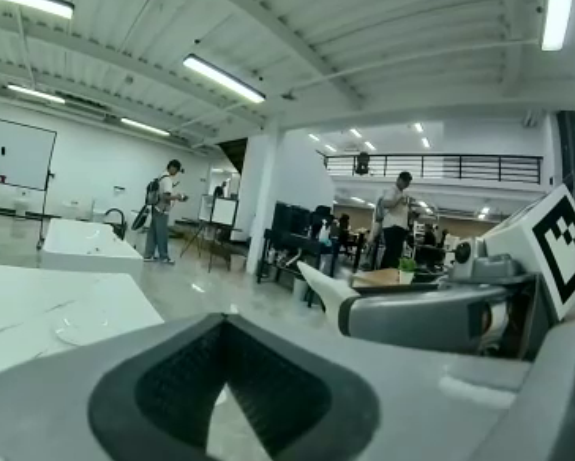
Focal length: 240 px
Q1. How much distance separates the camera from the surface at (62,67)? Roughly is fine.
A1. The surface at (62,67) sits about 2.2 metres away.

Q2. Estimate depth: the surface at (299,112). Roughly is fine.
A2. It's roughly 3.9 metres from the lens.

Q3. Given the surface at (261,19) and the plate located at (86,326), return the one farther from the camera.
A3. I think the surface at (261,19).

Q4. checking depth order, the surface at (376,7) or the surface at (372,164) nearer the camera?
A4. Should be the surface at (376,7).

Q5. Estimate the camera's range to the surface at (430,101). Roughly is fine.
A5. It's about 2.7 metres away.

Q6. How far into the scene is the surface at (62,209), counting from the camera? Roughly is fine.
A6. 3.7 metres or so.

Q7. What's the 3D distance the surface at (376,7) to the plate located at (86,326)? Roughly is fine.
A7. It comes to 2.8 metres.

